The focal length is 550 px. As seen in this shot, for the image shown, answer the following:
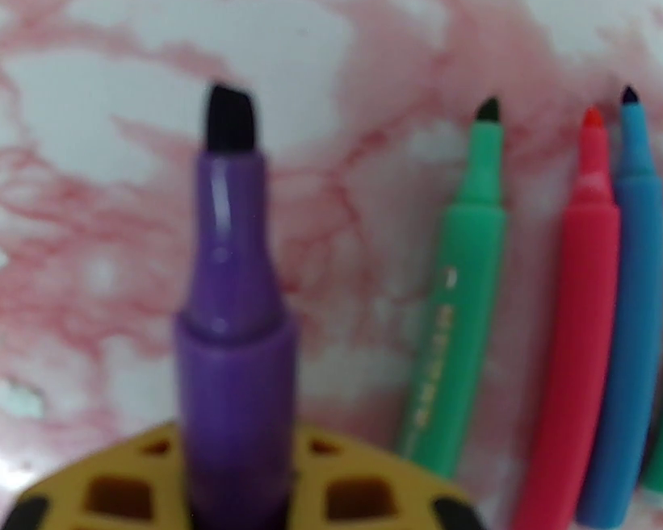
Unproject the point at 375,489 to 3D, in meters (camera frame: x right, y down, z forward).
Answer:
(0.008, 0.034, 0.077)

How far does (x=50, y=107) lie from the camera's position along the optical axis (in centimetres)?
11.5

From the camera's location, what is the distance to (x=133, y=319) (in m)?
0.117

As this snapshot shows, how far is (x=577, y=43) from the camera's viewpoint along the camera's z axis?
0.422 ft

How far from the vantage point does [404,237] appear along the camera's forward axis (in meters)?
0.123

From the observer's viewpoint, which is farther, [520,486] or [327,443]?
[520,486]

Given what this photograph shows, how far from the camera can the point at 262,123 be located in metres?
0.120

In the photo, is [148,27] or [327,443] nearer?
[327,443]

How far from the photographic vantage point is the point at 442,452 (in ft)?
0.363

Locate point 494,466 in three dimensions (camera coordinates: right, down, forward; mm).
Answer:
(43, 52, 125)

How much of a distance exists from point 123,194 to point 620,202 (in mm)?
121

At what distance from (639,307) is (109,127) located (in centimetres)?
13.7

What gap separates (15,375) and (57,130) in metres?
0.063

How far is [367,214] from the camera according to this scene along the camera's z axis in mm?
122

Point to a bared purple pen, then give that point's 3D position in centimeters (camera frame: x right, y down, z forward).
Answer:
[229,278], at (-1.0, 0.1, 5.5)

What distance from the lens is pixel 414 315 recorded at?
123mm

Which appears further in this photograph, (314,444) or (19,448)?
(19,448)

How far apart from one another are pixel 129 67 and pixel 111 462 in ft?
0.301
